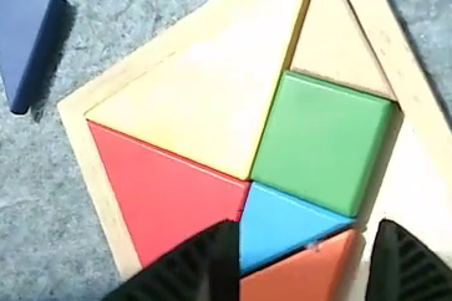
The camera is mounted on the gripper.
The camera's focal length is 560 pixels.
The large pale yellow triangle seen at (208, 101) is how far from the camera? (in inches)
approximately 7.3 in
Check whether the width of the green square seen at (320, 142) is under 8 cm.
yes
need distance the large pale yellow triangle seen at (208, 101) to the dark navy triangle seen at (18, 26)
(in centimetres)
approximately 8.8 cm
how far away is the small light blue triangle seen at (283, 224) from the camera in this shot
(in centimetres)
approximately 17.4 cm
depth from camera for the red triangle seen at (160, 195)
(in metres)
approximately 0.191 m
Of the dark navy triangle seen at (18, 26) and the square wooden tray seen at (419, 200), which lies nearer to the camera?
the square wooden tray
